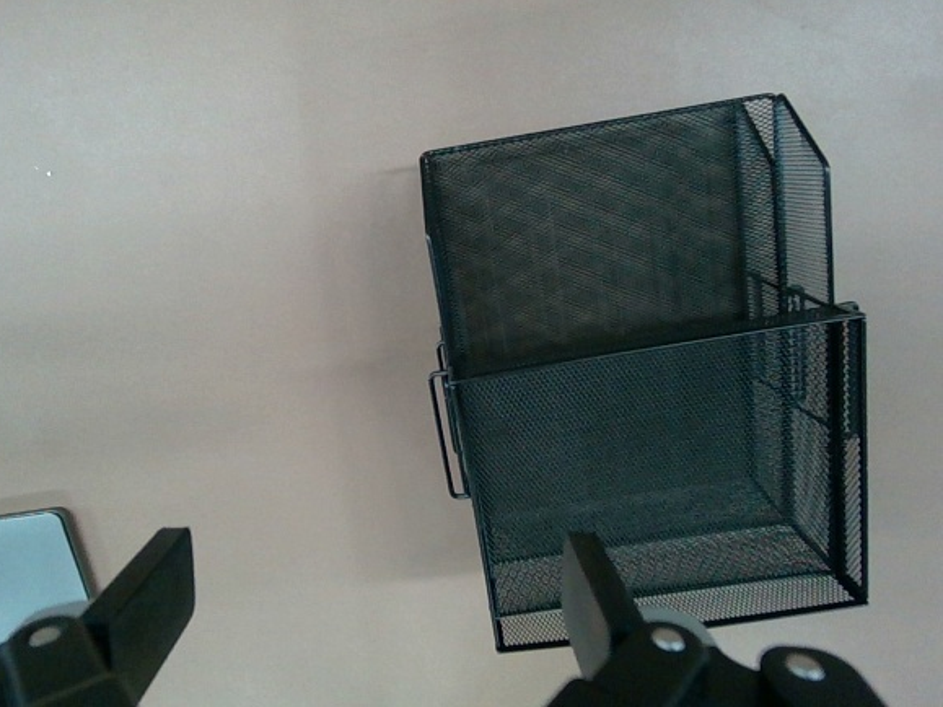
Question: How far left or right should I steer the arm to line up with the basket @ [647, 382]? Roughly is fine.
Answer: 0.20 metres right.

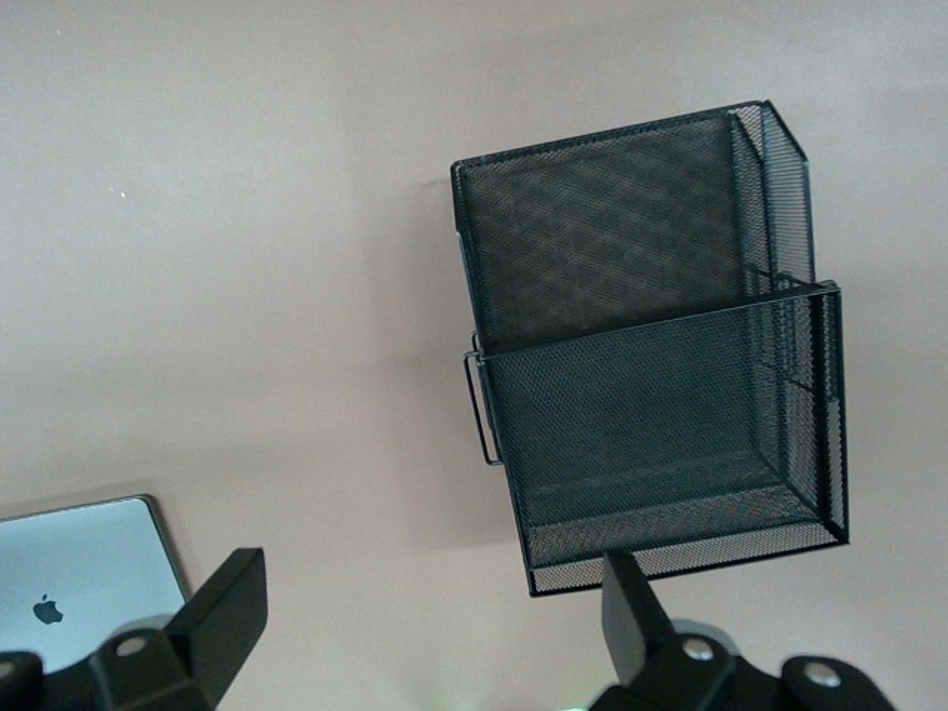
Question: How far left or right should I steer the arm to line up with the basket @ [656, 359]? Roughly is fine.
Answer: 0.19 metres right.

